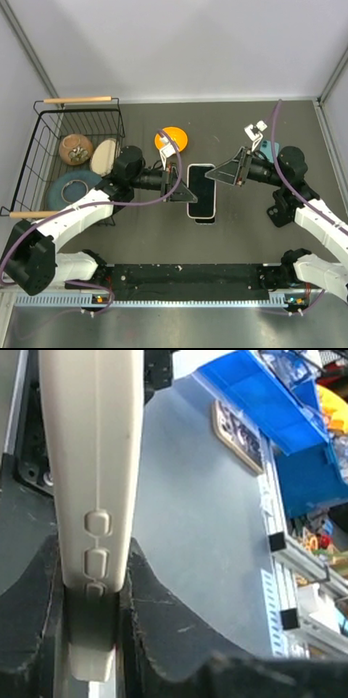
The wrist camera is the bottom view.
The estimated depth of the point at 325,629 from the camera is 859 mm.
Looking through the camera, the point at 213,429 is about 849 mm away.
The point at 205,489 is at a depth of 758 mm.
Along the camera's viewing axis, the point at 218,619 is 668 mm out.
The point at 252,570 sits 793 mm from the camera.
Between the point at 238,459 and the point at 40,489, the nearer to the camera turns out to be the point at 40,489.
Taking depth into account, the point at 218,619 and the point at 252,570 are 146 mm apart.
